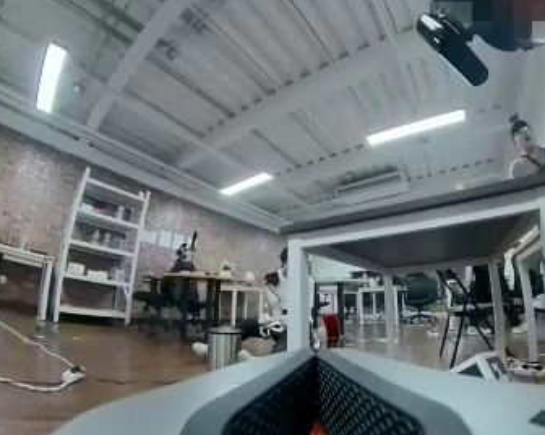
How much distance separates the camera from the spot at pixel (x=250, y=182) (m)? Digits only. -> 3.94
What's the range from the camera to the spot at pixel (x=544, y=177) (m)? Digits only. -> 0.33
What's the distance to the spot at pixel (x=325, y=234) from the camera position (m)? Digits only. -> 0.68
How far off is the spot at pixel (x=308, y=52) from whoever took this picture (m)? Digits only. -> 2.28
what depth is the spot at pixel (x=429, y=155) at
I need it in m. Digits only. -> 3.66
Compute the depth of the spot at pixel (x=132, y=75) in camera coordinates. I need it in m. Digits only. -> 2.64
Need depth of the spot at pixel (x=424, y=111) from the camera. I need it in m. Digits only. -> 2.78
